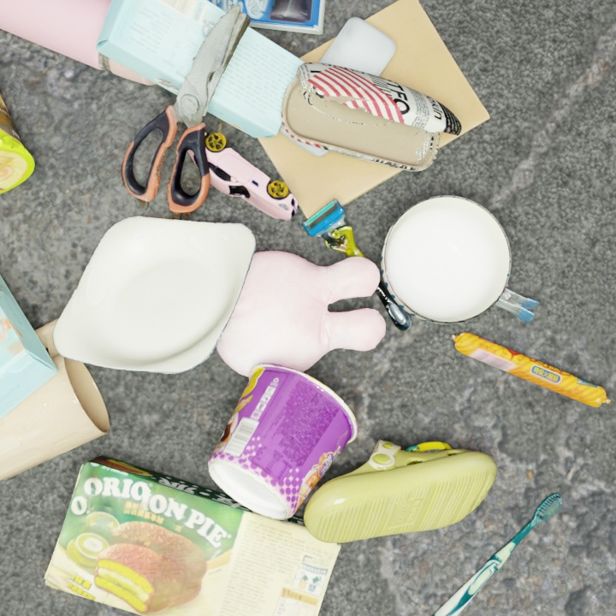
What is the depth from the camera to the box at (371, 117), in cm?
72.0
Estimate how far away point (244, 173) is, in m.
0.715
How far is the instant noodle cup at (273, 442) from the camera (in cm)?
67.9
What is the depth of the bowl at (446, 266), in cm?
73.1
